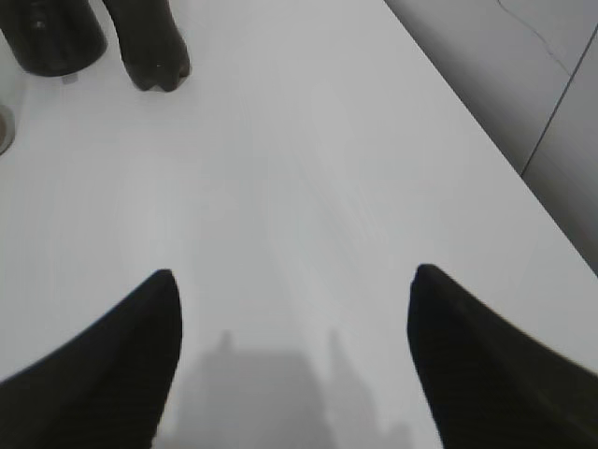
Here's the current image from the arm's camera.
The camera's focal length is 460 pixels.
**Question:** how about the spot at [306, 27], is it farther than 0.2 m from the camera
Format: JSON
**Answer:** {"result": true}

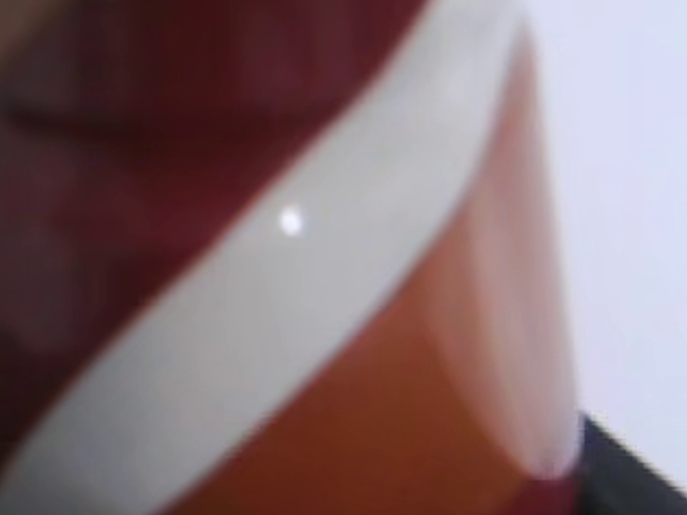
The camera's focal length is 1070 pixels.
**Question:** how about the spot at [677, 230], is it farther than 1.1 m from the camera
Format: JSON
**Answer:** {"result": false}

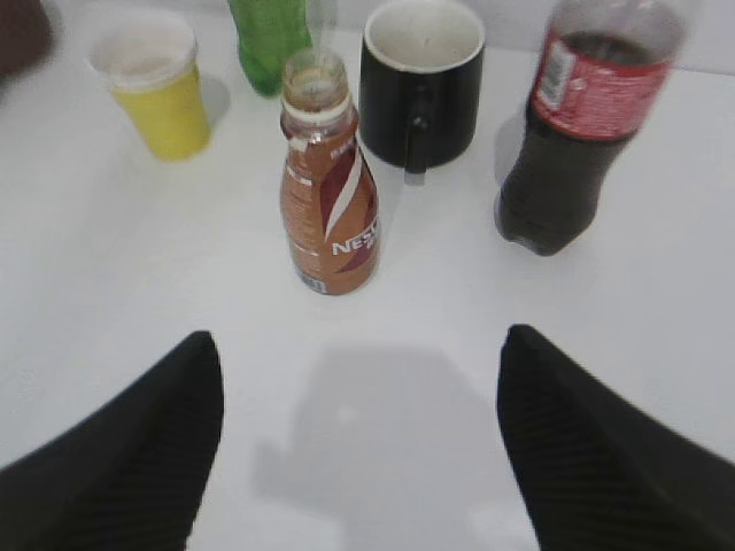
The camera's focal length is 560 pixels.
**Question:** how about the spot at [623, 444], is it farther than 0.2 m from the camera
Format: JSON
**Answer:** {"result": false}

